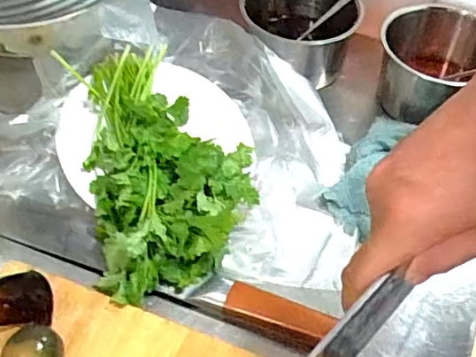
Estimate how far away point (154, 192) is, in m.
0.488
